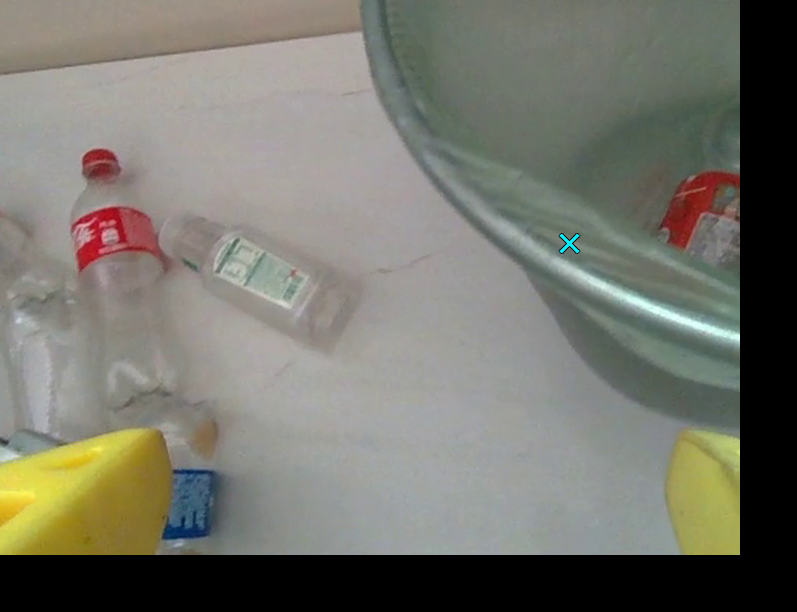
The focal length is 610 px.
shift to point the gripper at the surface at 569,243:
right 0.032 m, up 0.013 m
